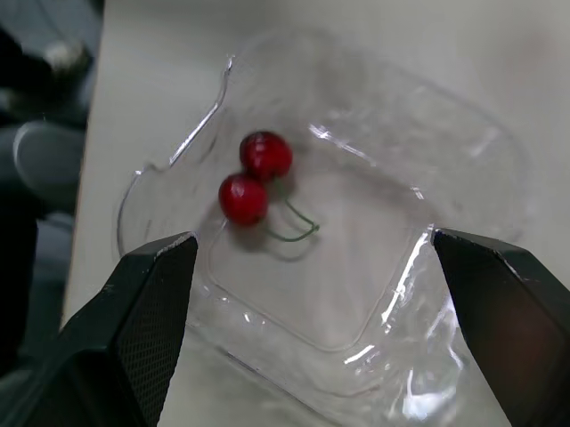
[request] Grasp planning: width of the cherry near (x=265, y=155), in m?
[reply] 0.030 m
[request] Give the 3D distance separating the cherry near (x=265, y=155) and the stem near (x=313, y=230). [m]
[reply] 0.054 m
